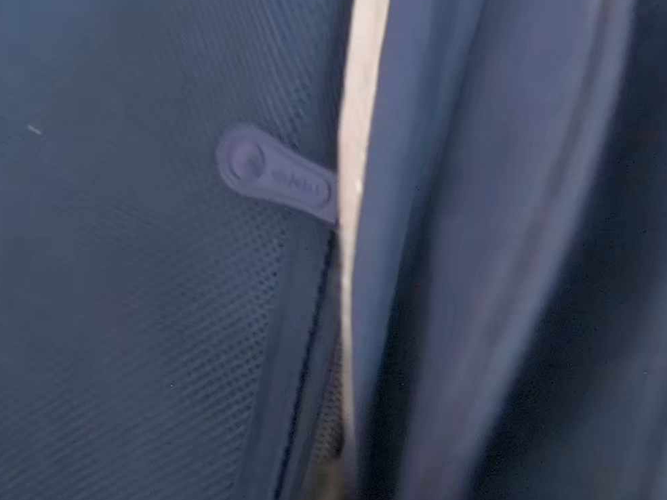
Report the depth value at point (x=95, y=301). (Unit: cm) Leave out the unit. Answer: 11.8
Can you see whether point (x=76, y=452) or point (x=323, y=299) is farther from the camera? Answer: point (x=76, y=452)
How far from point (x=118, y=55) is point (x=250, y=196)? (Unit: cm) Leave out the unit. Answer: 5.0
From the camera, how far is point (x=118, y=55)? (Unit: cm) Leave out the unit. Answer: 11.4
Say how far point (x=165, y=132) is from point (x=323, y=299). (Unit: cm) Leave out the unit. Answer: 5.2
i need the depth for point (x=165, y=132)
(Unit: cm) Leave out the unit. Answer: 10.9
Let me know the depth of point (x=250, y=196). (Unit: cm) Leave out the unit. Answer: 10.0
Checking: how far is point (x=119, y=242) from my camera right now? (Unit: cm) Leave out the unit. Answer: 11.5
